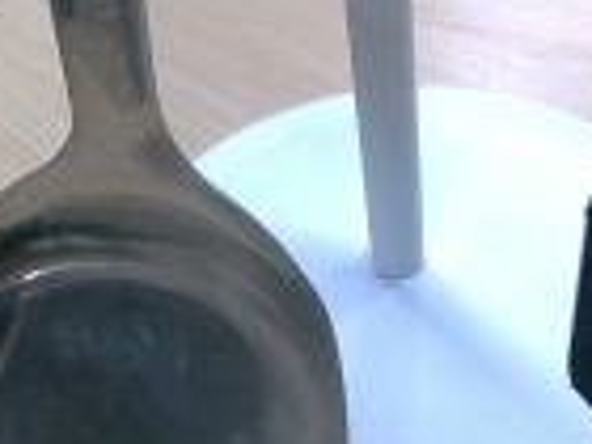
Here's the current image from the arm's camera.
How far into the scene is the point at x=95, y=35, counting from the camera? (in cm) about 13.9 cm
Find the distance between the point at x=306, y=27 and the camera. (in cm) about 48.7 cm
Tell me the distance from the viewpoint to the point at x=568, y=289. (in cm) about 32.3 cm
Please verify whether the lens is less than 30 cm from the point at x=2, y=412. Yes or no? yes
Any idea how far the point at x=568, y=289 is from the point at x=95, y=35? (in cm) about 22.6 cm
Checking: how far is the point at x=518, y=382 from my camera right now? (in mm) about 297 mm
